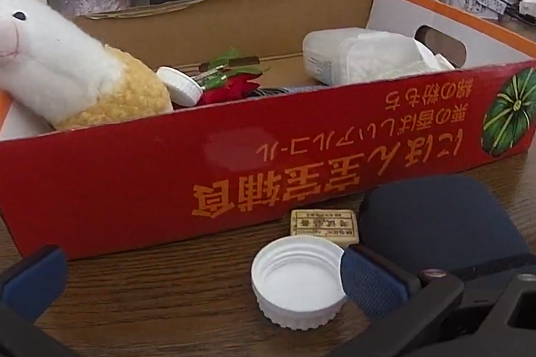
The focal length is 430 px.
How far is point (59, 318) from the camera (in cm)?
17.0
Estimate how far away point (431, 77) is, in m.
0.19
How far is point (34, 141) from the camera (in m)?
0.16
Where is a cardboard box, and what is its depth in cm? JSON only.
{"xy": [187, 173], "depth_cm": 18.3}
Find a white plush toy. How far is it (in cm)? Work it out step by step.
Position in the image: (78, 82)
Opposite edges: (40, 115), (89, 35)
Size in pixels = √((89 - 40)² + (115 - 35)²) = 94 px
Real size ≈ 4.7 cm
Depth = focal length × real size / size in pixels = 430 × 4.7 / 94 = 21.5 cm
